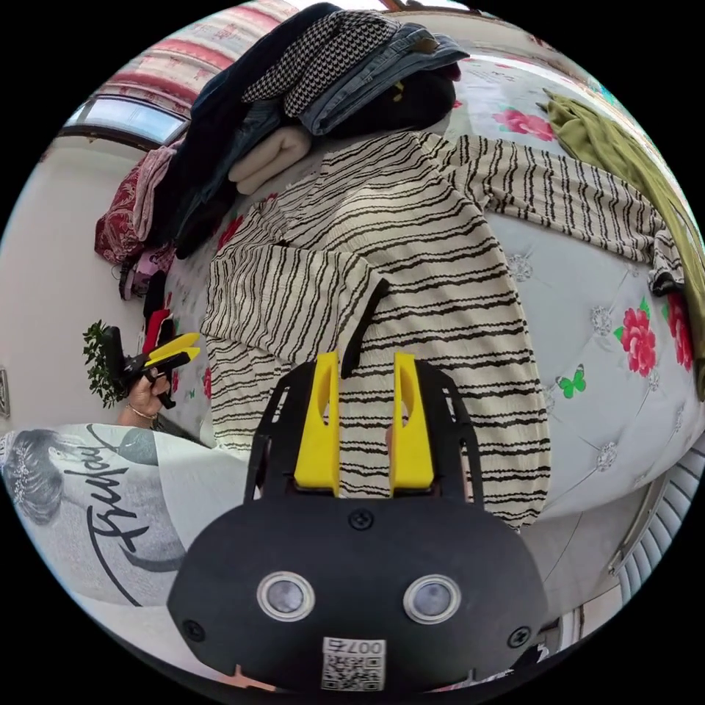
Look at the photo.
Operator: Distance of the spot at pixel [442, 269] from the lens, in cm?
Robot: Roughly 17.8 centimetres
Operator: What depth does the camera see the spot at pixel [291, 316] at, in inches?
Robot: Roughly 10.1 inches
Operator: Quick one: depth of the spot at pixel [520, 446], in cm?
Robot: Roughly 13.6 centimetres
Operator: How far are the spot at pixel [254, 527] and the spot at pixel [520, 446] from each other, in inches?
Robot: Roughly 7.8 inches
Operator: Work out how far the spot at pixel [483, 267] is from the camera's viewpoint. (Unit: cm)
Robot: Roughly 16.0 centimetres
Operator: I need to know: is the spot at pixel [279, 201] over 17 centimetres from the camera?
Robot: Yes
